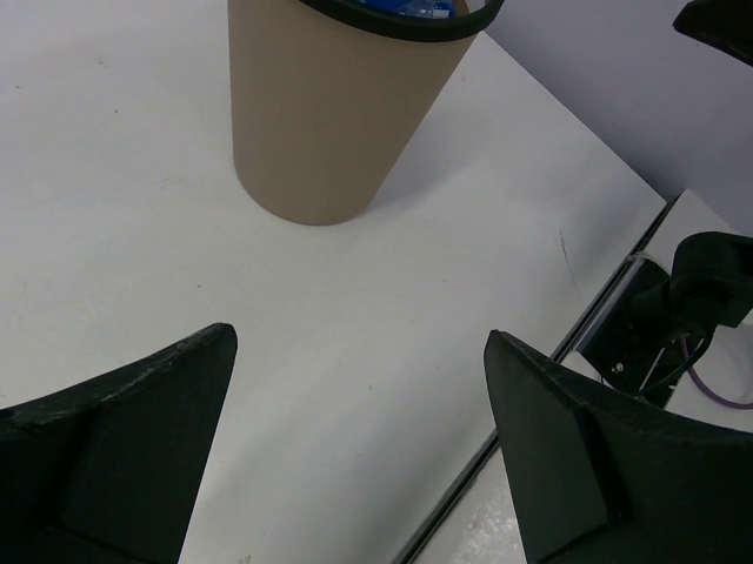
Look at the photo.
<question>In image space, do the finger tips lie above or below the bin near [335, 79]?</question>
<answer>Below</answer>
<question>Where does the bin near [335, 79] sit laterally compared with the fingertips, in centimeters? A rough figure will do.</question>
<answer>Left by 2 cm</answer>
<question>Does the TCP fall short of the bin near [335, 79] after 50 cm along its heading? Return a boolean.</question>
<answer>False</answer>
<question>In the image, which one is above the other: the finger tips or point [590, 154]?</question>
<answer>Point [590, 154]</answer>
